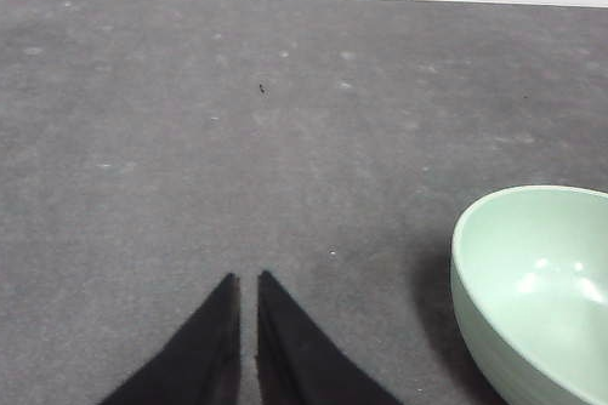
In the wrist camera's image, what's the vertical gap between the green bowl located at column 546, row 308 and the gripper's pointing direction?
down 95 millimetres

What is the lateral distance, with direction, from the gripper tips to the green bowl located at column 546, row 308?
right 145 millimetres

Tell me how much farther the gripper must advance to line up with the green bowl located at column 546, row 308.
125 millimetres

